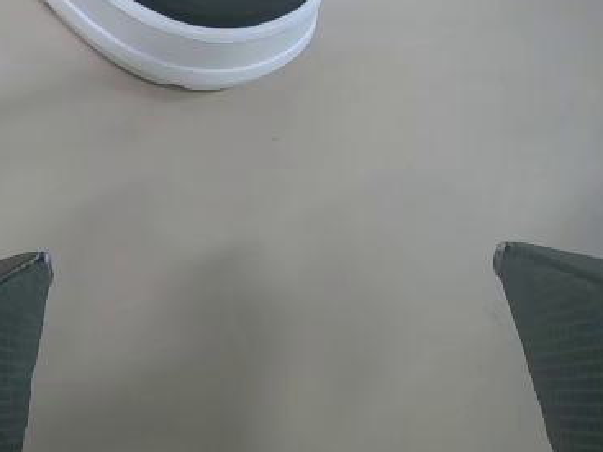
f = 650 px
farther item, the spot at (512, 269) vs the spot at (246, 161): spot at (246, 161)
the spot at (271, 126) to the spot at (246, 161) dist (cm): 2
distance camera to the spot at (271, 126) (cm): 19
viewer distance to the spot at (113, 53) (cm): 17
